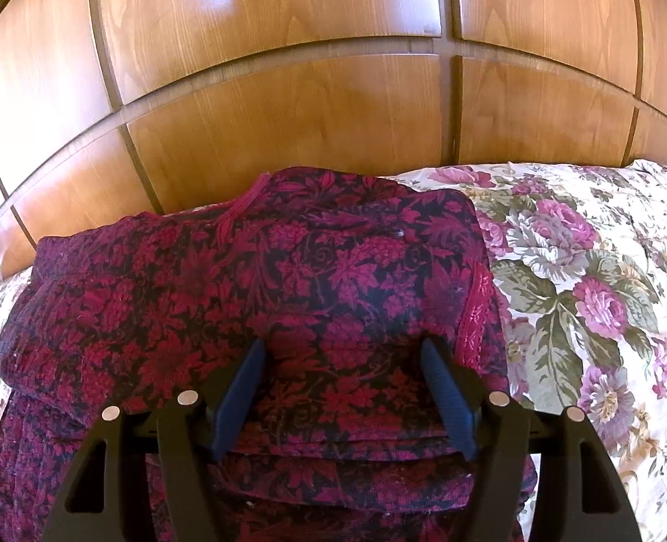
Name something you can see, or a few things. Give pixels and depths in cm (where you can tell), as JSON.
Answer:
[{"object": "flowered bedspread", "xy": [597, 287]}, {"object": "dark red floral garment", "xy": [258, 296], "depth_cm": 12.5}, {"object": "glossy wooden panelled headboard", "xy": [295, 115], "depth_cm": 28.8}]

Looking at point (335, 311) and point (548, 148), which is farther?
point (548, 148)

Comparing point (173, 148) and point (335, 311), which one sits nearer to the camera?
point (335, 311)

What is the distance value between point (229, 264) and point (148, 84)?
29.1 cm

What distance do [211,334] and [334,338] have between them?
0.194 feet

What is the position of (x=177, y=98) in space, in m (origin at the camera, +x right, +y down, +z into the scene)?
(-0.183, -0.199, 0.254)

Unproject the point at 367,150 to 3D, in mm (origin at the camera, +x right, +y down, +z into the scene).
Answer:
(40, -144, 322)

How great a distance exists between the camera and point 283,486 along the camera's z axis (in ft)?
0.268

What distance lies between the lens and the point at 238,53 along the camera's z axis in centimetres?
23.0

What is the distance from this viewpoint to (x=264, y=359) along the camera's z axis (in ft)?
0.358

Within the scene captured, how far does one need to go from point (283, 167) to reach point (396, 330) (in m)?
0.279

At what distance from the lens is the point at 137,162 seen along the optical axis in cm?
29.7

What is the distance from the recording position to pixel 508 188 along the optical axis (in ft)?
0.794

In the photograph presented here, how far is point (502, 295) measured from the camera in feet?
0.534

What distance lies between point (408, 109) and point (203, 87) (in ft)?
0.781

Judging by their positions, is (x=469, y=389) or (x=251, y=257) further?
(x=251, y=257)

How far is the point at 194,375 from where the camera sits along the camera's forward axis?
0.113m

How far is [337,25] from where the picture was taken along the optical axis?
0.710ft
